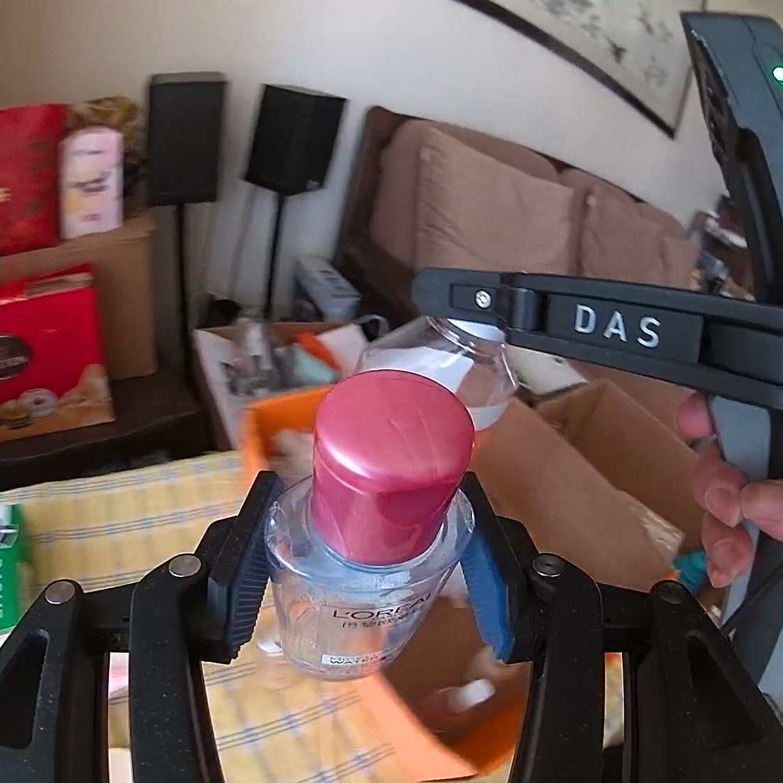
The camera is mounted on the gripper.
Compared with the pink-red cap seen at (x=394, y=439), is the red gift box seen at (x=7, y=362) closer to the camera or farther from it?
farther
left or right: which way does the pink-red cap seen at (x=394, y=439) go to reach the red gift box seen at (x=7, y=362)?
left
Is the pink-red cap seen at (x=394, y=439) under 1.1 centimeters across? True or false?
false
